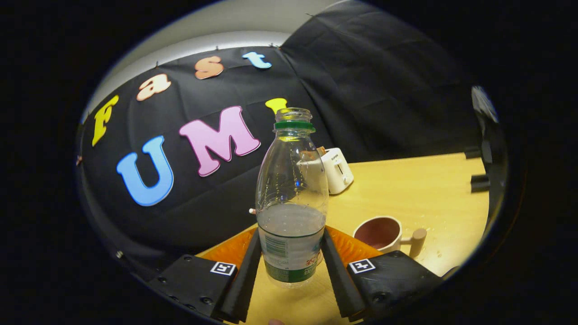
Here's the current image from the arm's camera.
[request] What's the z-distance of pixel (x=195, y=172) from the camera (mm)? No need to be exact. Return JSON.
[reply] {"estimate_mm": 537}
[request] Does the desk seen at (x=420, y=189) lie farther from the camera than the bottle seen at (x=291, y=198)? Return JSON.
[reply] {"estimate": true}
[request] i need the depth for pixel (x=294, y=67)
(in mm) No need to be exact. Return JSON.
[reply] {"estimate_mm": 990}
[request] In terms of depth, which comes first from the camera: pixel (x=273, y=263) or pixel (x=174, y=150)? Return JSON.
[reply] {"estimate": "pixel (x=273, y=263)"}
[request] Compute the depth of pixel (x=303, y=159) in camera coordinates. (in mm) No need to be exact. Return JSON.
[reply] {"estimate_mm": 106}
